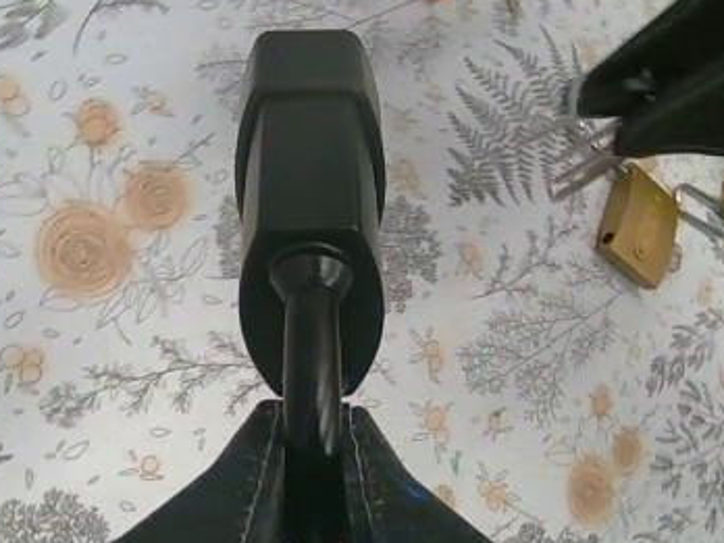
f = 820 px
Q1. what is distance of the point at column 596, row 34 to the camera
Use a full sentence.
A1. In this image, the depth of the point at column 596, row 34 is roughly 0.547 meters.

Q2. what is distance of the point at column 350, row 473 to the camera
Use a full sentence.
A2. In this image, the depth of the point at column 350, row 473 is roughly 0.106 meters.

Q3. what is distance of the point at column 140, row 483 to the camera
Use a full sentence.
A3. In this image, the depth of the point at column 140, row 483 is roughly 0.332 meters.

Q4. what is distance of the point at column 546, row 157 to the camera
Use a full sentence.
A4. In this image, the depth of the point at column 546, row 157 is roughly 0.503 meters.

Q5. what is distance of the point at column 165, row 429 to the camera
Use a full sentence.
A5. In this image, the depth of the point at column 165, row 429 is roughly 0.342 meters.

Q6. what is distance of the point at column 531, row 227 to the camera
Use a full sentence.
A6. In this image, the depth of the point at column 531, row 227 is roughly 0.488 meters.

